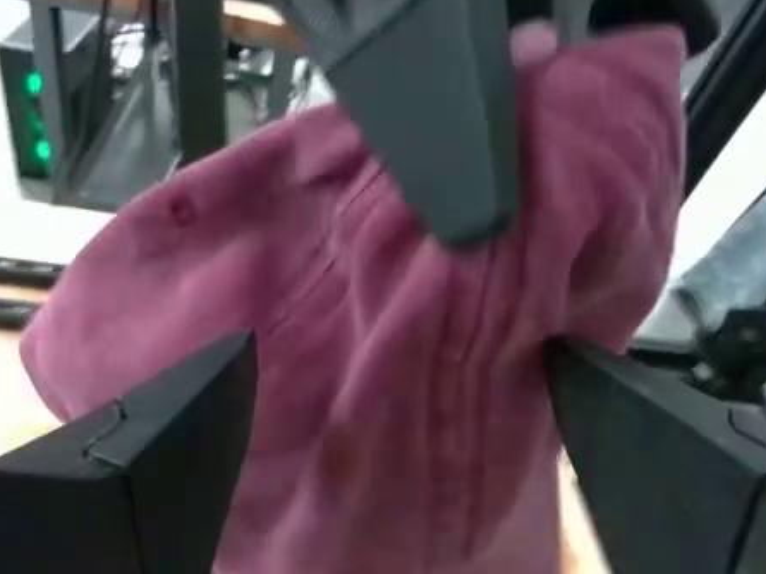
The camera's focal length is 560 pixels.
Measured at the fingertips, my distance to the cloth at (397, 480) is 2.2 cm.
